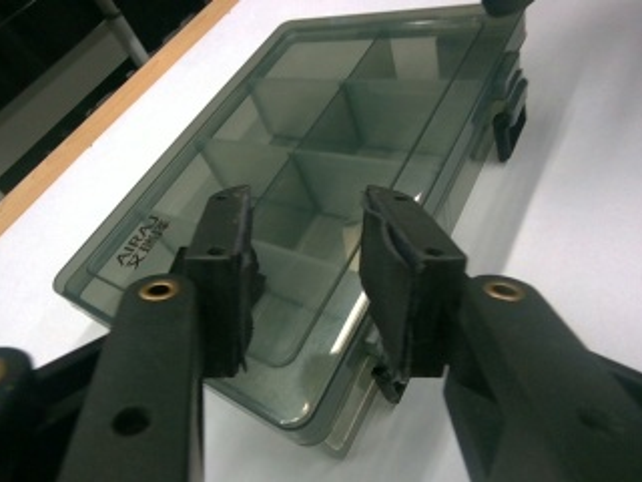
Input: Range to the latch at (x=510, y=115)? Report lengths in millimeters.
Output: 183 millimeters.
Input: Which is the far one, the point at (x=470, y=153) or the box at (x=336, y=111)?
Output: The box at (x=336, y=111).
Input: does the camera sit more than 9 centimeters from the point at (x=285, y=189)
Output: Yes.
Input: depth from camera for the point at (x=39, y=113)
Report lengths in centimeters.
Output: 145.6 centimeters.
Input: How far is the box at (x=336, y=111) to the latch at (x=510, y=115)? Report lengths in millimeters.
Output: 74 millimeters.
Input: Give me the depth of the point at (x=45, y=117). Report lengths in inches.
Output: 58.1 inches.
